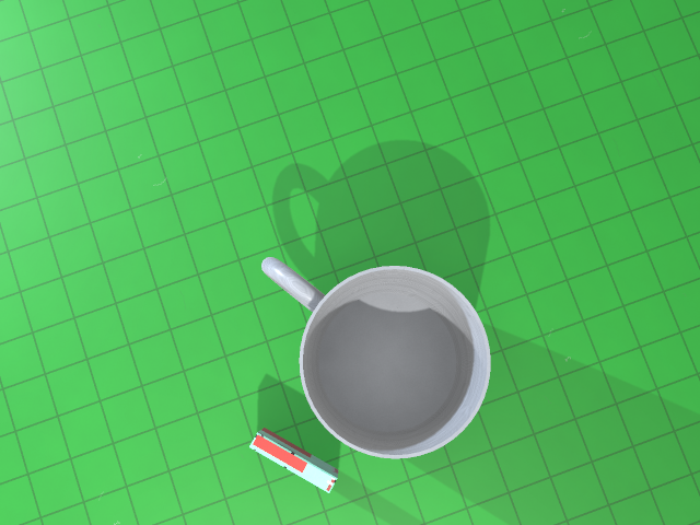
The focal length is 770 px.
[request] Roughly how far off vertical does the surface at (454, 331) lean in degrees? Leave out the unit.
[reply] 7
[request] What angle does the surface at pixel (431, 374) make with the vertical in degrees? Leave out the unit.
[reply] 90
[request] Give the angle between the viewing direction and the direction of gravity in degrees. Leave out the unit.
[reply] 8
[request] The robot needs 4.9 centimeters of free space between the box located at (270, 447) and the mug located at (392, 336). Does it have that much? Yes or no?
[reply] no
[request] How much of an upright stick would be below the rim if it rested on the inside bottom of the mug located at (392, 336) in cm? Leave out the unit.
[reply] 7.9
